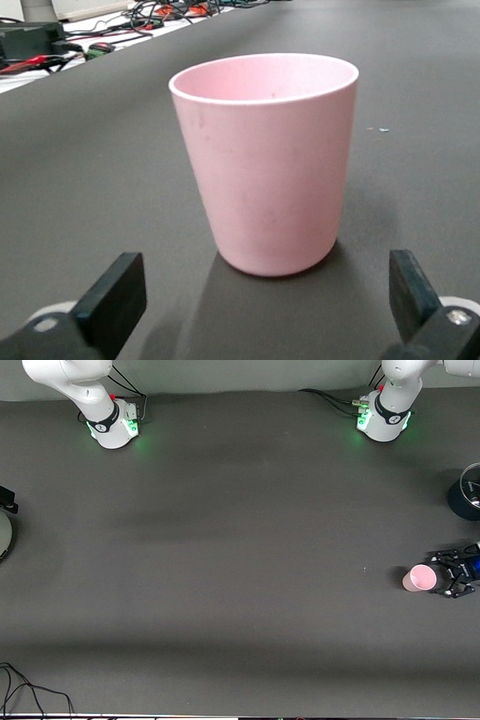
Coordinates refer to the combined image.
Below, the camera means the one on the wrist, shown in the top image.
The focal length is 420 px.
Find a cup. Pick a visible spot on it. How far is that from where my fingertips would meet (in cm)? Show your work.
Where the fingertips would meet: pixel (270, 280), depth ~ 16.4 cm
Cup: pixel (266, 161), depth ~ 14.6 cm
Forward = object depth - fingertip depth = 14.6 - 16.4 = -1.8 cm
Right of the fingertips ~ 0.0 cm
Down from the fingertips ~ -4.9 cm
Distance = sqrt(forward**2 + right**2 + down**2) = sqrt((-1.8)**2 + 0.0**2 + (-4.9)**2) = 5.2 cm
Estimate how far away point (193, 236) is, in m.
0.208
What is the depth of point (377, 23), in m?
0.839
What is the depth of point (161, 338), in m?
0.150
